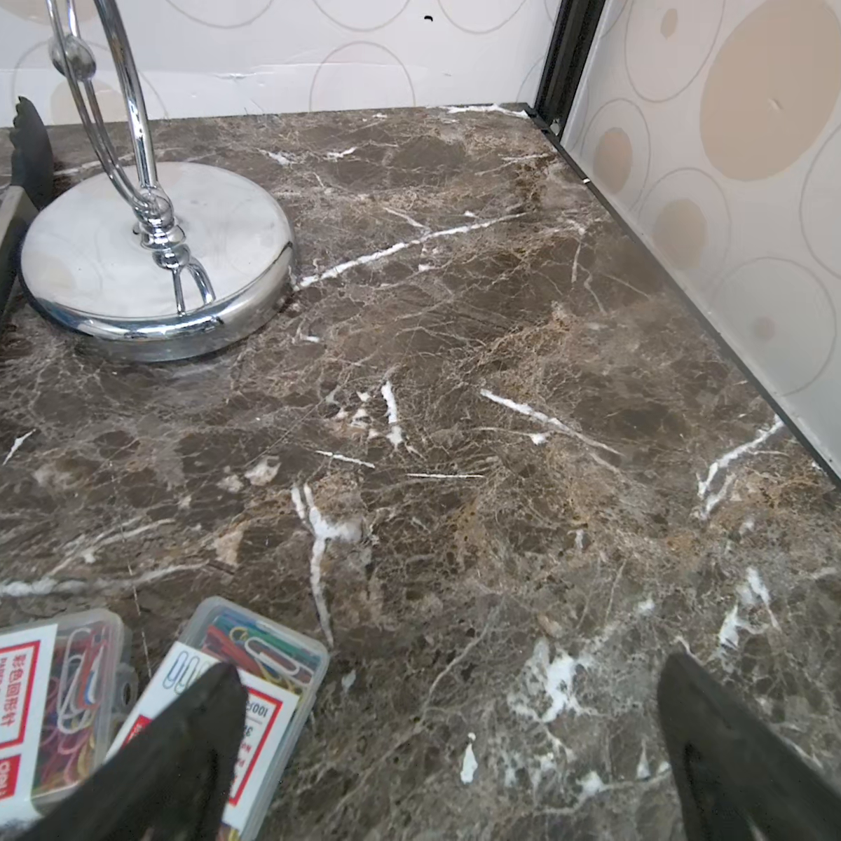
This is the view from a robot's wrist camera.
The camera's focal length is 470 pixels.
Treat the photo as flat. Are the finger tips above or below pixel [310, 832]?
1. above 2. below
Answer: 1
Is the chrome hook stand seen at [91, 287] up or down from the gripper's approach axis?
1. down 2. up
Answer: 2
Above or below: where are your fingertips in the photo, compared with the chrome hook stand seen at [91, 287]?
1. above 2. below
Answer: 2
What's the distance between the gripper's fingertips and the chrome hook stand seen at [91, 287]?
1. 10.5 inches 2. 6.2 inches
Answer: 1
